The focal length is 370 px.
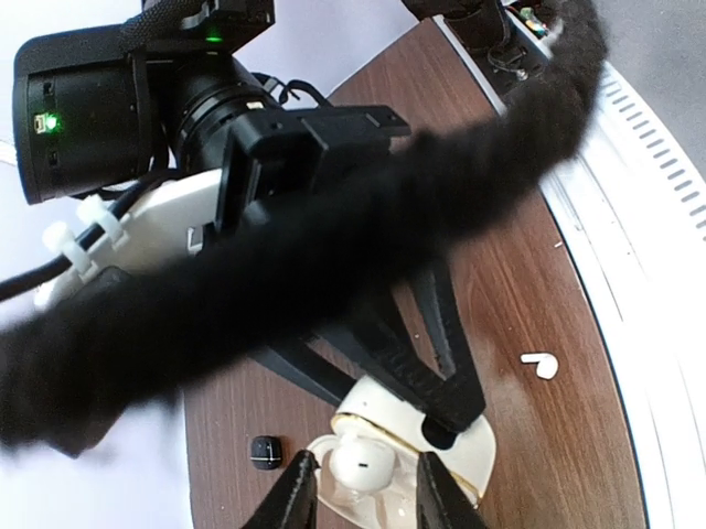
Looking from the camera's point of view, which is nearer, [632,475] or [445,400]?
[445,400]

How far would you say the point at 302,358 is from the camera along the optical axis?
4.94 inches

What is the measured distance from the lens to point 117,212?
0.085 meters

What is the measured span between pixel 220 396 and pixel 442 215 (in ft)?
1.807

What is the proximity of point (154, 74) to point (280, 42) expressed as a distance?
486 mm

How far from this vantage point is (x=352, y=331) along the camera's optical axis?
96 mm

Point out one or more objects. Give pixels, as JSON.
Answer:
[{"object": "thick black sleeved cable", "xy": [386, 220]}]

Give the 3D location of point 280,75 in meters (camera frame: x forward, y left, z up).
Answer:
(0.574, 0.143, 0.349)

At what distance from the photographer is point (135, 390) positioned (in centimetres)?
8.7

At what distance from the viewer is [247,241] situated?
10.1cm

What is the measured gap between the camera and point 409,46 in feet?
1.538

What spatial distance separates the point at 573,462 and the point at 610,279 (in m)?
0.139

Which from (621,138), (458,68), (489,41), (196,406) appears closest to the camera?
(621,138)

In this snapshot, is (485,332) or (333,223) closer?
(333,223)

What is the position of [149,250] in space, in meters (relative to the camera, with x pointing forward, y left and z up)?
(0.099, 0.064, 0.008)

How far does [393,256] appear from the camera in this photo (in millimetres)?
115

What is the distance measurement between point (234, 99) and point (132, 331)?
0.102 m

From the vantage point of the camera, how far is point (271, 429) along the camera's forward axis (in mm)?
450
